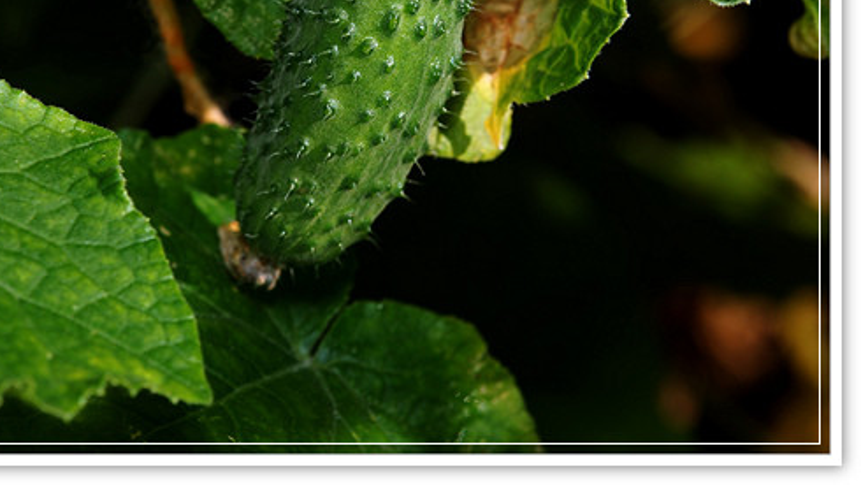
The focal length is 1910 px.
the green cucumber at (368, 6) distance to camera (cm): 32.3
